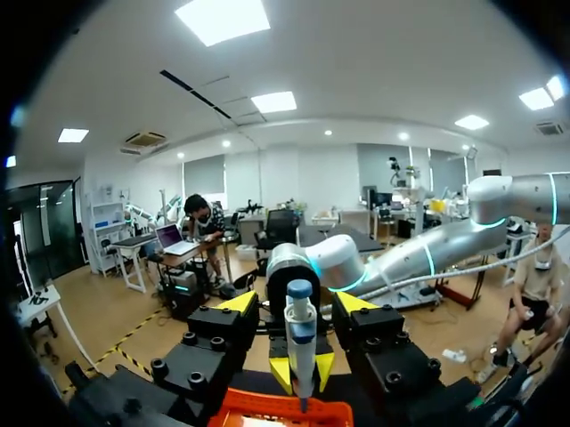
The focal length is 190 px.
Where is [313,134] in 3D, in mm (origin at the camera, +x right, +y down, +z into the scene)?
(445, -1978, 3929)

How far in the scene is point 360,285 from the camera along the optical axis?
1.224 ft

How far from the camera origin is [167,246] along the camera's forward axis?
1.65 meters

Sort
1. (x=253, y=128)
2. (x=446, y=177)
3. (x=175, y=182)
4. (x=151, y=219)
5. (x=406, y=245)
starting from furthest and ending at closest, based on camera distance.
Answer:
1. (x=175, y=182)
2. (x=446, y=177)
3. (x=253, y=128)
4. (x=151, y=219)
5. (x=406, y=245)

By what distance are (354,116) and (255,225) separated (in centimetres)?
280.3

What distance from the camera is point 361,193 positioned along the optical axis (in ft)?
15.82

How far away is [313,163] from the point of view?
480.1 cm

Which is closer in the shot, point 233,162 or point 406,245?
point 406,245

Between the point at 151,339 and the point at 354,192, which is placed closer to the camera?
the point at 151,339

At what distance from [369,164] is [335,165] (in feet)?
3.14

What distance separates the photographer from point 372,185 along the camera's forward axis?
15.678ft

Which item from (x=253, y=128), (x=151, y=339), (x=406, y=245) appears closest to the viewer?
(x=406, y=245)

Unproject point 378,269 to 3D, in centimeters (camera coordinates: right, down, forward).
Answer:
(18.2, 10.4, 37.4)

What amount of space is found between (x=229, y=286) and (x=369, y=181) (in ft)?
14.49

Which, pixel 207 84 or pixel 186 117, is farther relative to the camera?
pixel 186 117

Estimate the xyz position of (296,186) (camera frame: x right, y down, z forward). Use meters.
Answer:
(0.050, -0.928, 4.819)

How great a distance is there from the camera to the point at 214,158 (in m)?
5.00

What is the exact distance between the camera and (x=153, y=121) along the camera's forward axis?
6.882 ft

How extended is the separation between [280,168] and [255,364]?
443.6 centimetres

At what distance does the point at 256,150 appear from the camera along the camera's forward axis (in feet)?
16.00

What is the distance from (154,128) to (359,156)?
15.866ft

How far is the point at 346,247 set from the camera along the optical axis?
37.9 centimetres

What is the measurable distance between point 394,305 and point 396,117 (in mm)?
3222
